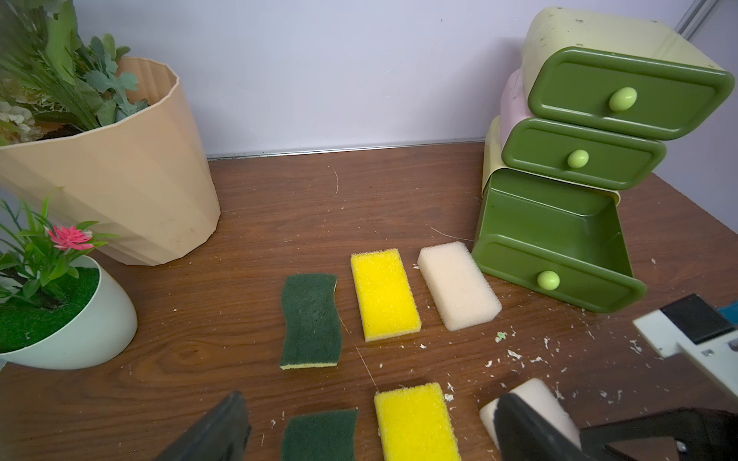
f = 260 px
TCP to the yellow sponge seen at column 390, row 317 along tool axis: 18.5 centimetres
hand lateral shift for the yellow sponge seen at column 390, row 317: 2.7 centimetres right
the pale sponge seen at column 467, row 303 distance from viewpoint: 33.0 centimetres
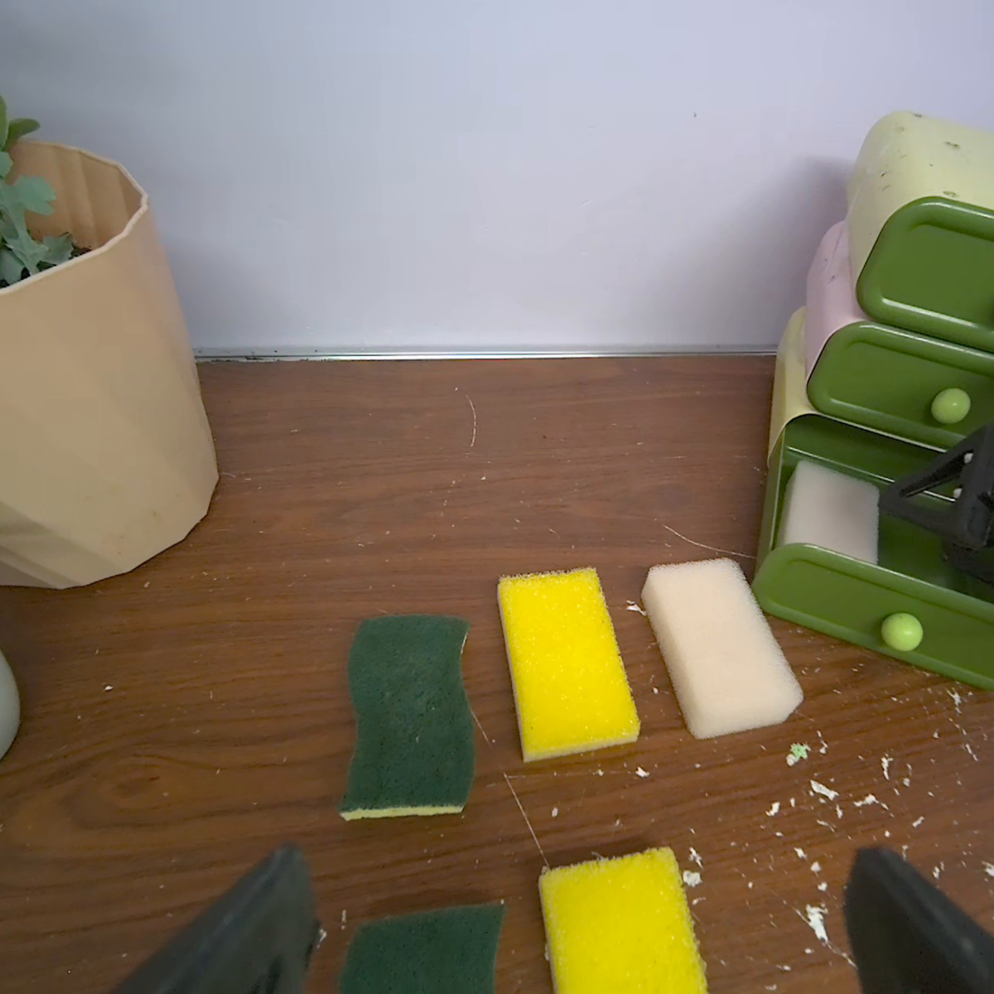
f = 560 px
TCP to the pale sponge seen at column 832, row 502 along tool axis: 35.1 centimetres
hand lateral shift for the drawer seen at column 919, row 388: 25.9 centimetres right
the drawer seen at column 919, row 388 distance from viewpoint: 41.6 centimetres
